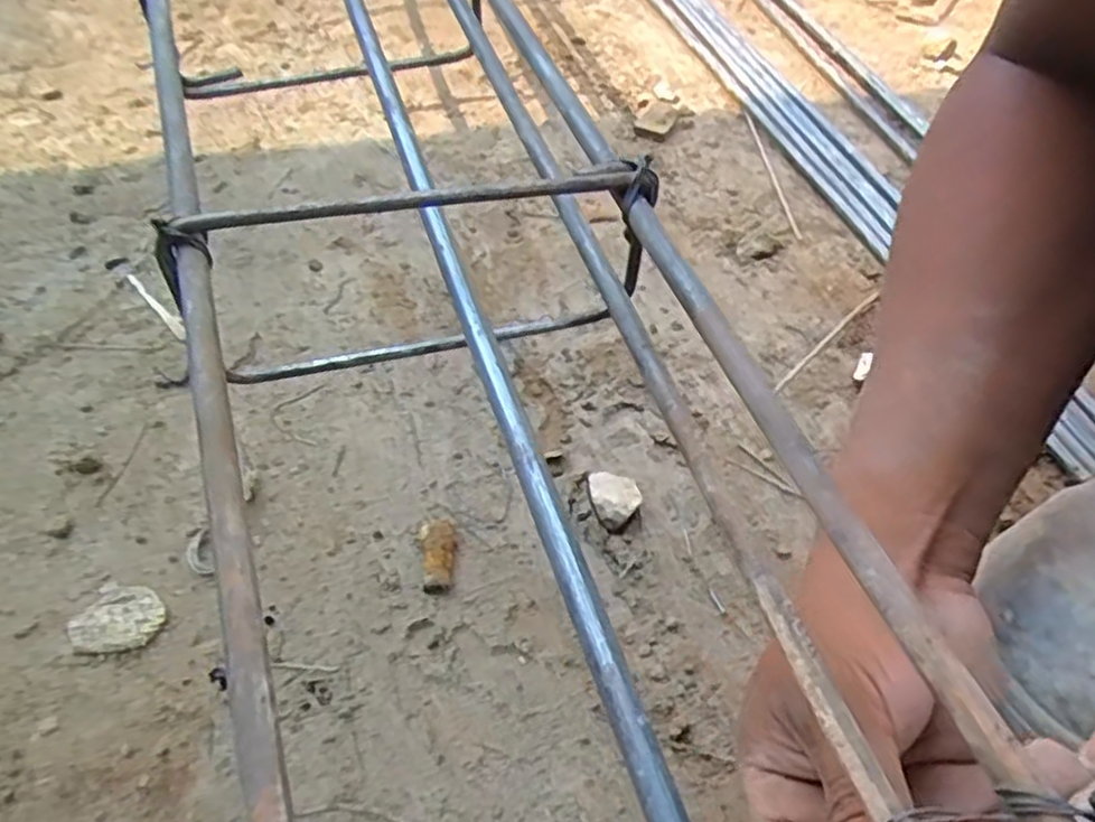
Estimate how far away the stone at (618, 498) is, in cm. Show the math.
Edges: (613, 473), (613, 533)
Actual size ≈ 2.8 cm
Size in the image = 533 - 473 = 60 px
Focal length ≈ 800 px
Distance = focal length × actual size / size in the image = 800 × 2.8 / 60 = 37.3 cm
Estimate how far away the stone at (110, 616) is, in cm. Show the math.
Edges: (66, 630), (166, 609)
Actual size ≈ 4.0 cm
Size in the image = √((166 - 66)² + (630 - 609)²) = 102 px
Distance = focal length × actual size / size in the image = 800 × 4.0 / 102 = 31.4 cm
